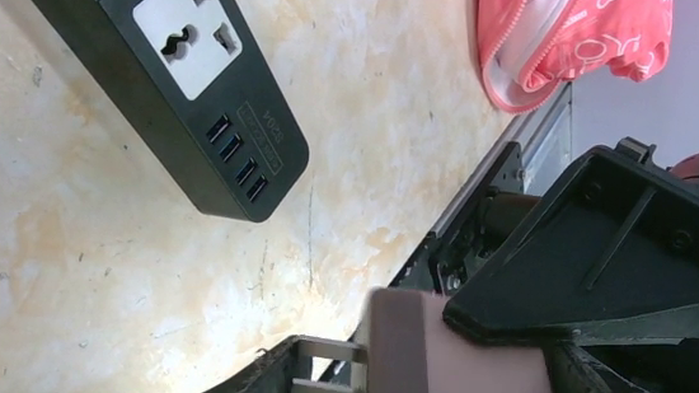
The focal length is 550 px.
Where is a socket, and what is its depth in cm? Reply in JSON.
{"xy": [154, 29], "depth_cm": 17.5}
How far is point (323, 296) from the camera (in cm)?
33.8
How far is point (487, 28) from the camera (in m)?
0.444
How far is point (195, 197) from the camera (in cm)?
23.2
